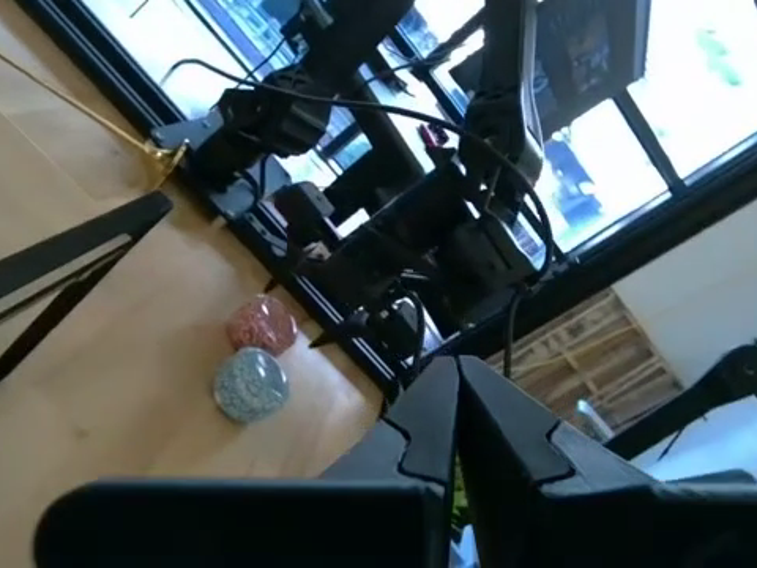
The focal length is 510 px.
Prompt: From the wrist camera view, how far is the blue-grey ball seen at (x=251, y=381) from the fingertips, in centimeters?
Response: roughly 35.7 cm

